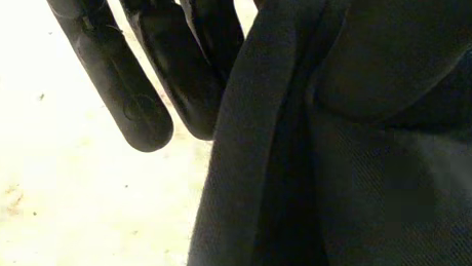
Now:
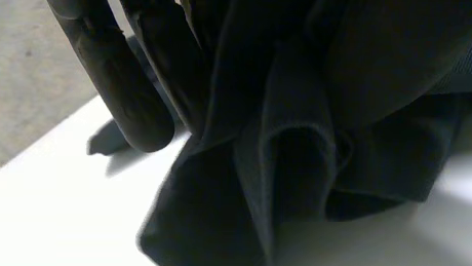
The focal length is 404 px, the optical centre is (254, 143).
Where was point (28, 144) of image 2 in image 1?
out of view
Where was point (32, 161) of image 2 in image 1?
out of view
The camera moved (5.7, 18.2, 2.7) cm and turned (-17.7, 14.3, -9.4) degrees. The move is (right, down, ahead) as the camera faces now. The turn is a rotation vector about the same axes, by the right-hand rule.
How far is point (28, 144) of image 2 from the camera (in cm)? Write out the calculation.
Same point in image 1: out of view, so can't triangulate
Depth ≈ 57.9 cm
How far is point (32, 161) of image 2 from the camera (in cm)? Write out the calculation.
Same point in image 1: out of view, so can't triangulate
Depth ≈ 52.0 cm
